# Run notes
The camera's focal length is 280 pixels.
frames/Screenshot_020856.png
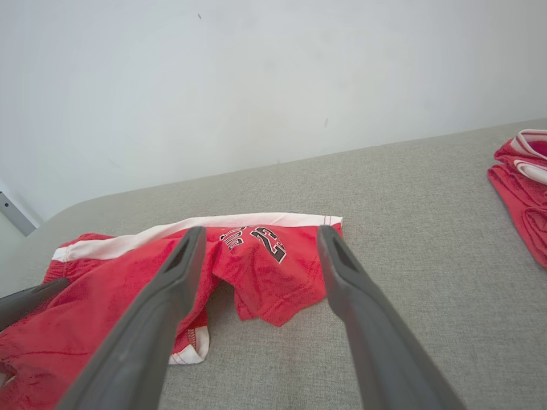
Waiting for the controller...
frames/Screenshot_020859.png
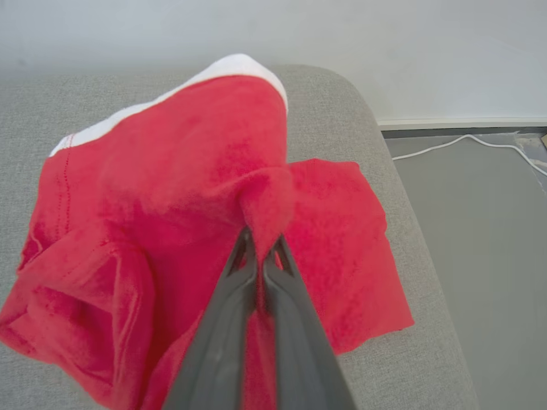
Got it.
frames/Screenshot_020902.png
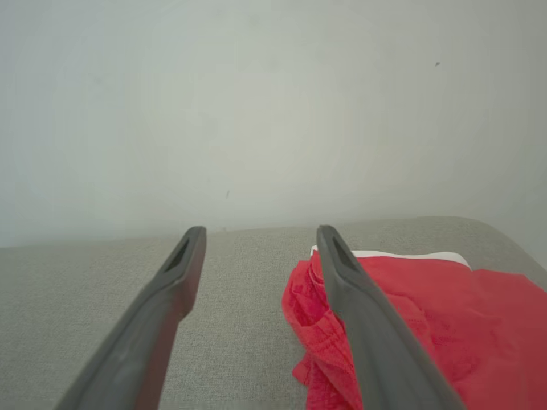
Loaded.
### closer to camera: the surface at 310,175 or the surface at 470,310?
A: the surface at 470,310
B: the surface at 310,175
A

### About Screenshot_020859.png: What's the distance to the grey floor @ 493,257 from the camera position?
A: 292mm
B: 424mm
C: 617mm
C

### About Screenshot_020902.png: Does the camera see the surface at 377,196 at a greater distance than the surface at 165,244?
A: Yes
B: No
A

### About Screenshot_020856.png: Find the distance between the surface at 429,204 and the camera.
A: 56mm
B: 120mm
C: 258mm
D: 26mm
C

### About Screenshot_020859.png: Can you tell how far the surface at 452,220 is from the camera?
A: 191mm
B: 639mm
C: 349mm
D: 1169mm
B

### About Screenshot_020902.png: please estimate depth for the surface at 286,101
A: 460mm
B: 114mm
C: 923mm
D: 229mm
A

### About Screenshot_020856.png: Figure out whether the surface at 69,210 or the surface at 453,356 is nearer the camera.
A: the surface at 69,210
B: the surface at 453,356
B

